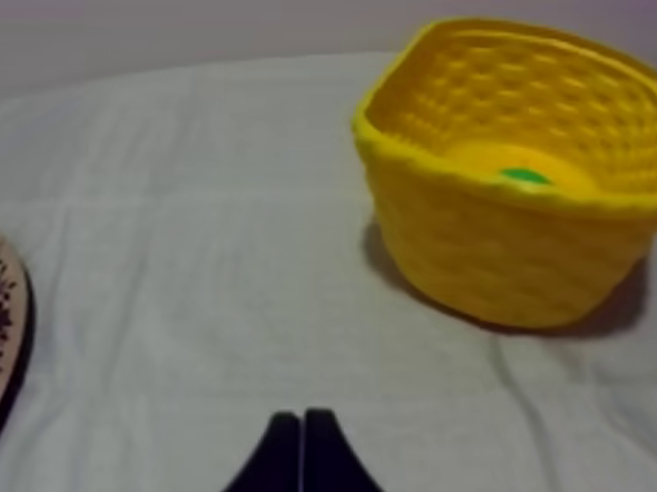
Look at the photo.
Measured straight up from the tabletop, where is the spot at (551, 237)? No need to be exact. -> around 3 inches
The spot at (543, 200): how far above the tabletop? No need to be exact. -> around 4 inches
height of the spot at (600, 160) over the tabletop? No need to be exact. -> around 1 inch
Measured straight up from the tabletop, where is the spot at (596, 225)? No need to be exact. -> around 4 inches
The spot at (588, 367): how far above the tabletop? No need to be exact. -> around 0 inches
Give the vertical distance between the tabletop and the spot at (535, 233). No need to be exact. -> around 3 inches
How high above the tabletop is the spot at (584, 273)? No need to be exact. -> around 2 inches
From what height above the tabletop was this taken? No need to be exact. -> around 10 inches
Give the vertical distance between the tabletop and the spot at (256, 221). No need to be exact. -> around 0 inches
